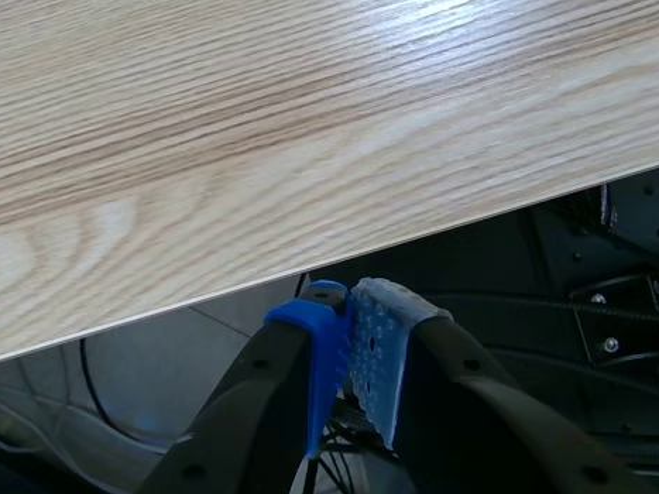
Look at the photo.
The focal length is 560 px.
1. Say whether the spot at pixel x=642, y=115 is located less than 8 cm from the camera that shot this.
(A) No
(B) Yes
A
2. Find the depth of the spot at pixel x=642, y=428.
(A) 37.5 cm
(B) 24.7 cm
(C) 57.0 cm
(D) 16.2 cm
A
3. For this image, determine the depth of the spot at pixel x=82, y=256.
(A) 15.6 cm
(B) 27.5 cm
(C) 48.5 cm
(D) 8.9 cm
A
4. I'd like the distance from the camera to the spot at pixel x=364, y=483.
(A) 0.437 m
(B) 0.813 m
B
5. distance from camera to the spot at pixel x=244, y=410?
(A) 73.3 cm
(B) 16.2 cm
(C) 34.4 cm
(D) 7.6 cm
D
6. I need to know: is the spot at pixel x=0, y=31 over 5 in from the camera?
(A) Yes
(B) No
A
